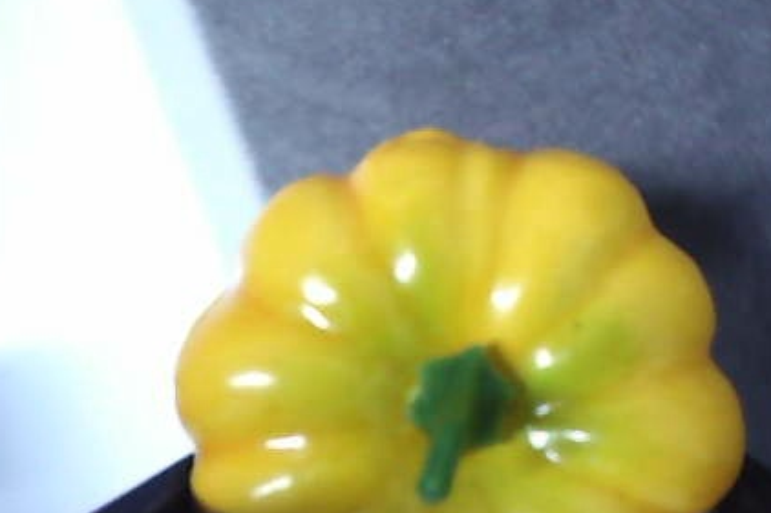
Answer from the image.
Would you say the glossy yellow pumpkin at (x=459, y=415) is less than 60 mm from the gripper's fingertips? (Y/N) Y
